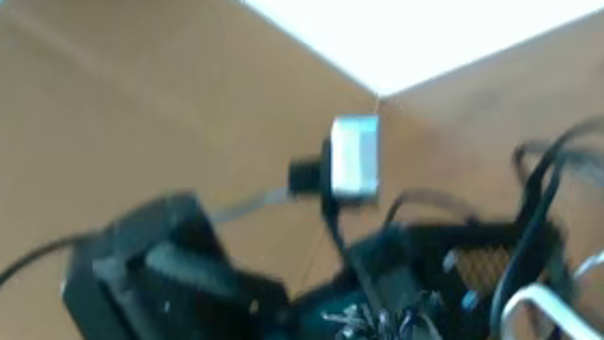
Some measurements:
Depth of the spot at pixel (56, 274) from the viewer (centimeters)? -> Its depth is about 95.1 cm.
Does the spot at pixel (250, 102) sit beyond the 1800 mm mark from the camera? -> nope
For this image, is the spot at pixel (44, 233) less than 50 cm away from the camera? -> nope
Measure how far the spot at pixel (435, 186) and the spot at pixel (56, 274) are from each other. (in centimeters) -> Close to 50.9 cm.
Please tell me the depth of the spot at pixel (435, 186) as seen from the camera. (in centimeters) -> Looks like 91.2 cm.
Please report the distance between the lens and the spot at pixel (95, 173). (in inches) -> 39.0 in or so.
